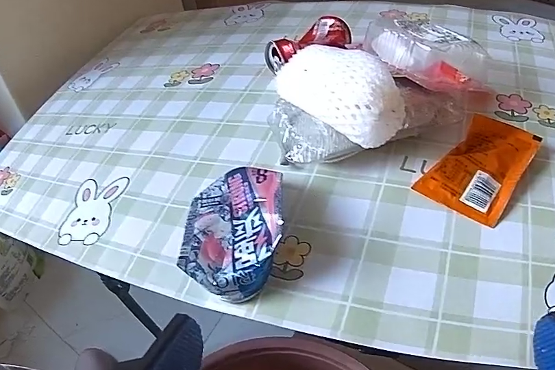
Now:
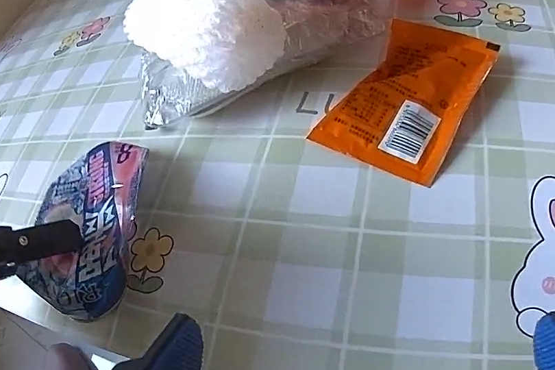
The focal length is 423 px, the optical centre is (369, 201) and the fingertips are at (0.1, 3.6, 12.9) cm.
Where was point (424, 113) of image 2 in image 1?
[490, 180]
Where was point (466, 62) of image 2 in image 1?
[518, 148]
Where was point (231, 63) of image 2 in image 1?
[374, 128]
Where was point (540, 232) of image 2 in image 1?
out of view
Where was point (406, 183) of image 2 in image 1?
[478, 224]
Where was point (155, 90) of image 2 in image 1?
[300, 137]
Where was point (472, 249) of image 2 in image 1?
[520, 268]
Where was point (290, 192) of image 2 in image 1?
[400, 223]
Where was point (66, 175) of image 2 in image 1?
[208, 192]
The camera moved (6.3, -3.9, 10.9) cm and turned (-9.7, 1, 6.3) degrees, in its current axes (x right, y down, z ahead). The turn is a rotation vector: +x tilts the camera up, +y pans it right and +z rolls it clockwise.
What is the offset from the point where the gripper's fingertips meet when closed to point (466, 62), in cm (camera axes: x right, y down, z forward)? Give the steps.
Same point in image 1: (518, 148)
Lens distortion: too large to triangulate
Depth by eye ≈ 26.0 cm
Right of the camera ≈ 6.3 cm
Down from the camera ≈ -9.1 cm
From the fingertips = (right, down, depth) − fingertips = (6.3, -9.1, 26.0) − (0.1, 3.6, 12.9) = (6.2, -12.7, 13.1) cm
Would closing now pinch that exact spot? no
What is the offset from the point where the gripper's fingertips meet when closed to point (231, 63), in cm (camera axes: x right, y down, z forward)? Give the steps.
Same point in image 1: (374, 128)
Lens distortion: too large to triangulate
Depth by eye ≈ 20.9 cm
Right of the camera ≈ -7.4 cm
Down from the camera ≈ -7.4 cm
From the fingertips = (right, down, depth) − fingertips = (-7.4, -7.4, 20.9) − (0.1, 3.6, 12.9) = (-7.5, -11.0, 8.0) cm
Would closing now pinch that exact spot? no
